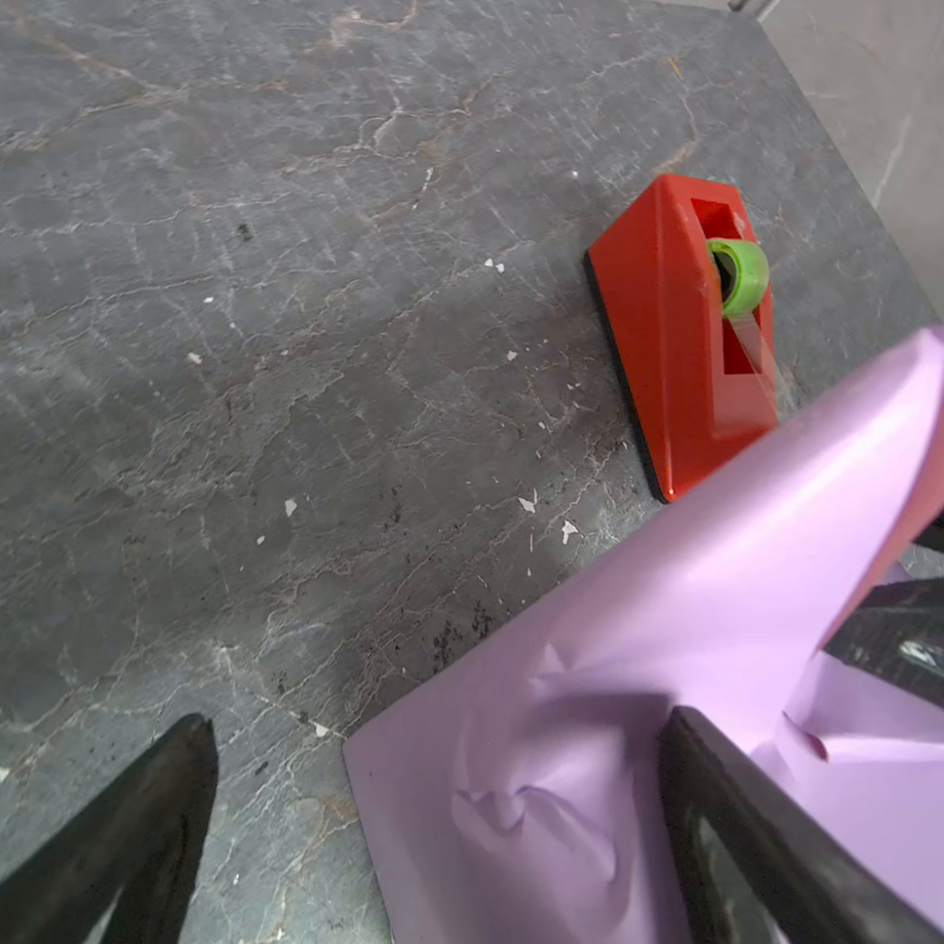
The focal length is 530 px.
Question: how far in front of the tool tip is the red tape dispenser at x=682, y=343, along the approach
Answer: 7.8 inches

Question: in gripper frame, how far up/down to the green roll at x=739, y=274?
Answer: Up by 1.7 inches

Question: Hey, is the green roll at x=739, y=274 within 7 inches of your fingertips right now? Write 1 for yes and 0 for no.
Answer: 0

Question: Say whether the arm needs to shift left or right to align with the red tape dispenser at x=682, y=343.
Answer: Right

